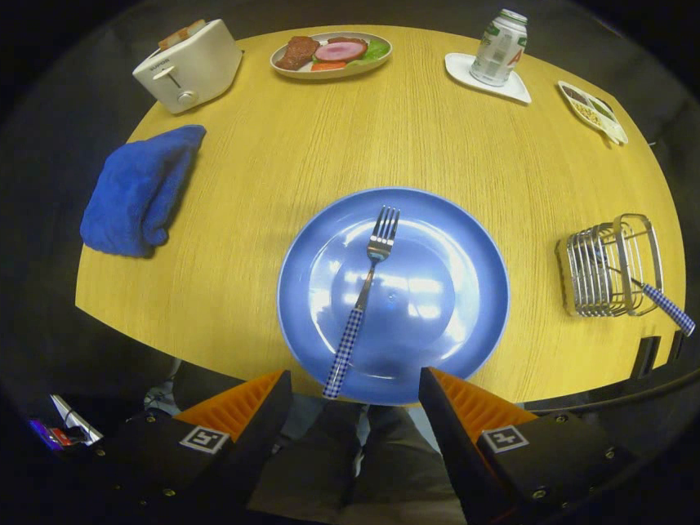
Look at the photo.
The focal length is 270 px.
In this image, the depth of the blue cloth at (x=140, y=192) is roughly 227 mm.
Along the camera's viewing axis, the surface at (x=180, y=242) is 285 mm out.
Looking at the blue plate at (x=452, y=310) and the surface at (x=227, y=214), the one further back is the surface at (x=227, y=214).
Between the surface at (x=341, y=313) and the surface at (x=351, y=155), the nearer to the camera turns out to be the surface at (x=341, y=313).
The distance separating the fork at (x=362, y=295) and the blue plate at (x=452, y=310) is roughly 87 mm.
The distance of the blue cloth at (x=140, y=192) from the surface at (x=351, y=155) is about 253 mm.
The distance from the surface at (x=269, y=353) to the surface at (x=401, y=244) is 183 mm.
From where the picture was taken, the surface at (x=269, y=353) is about 252 mm away.
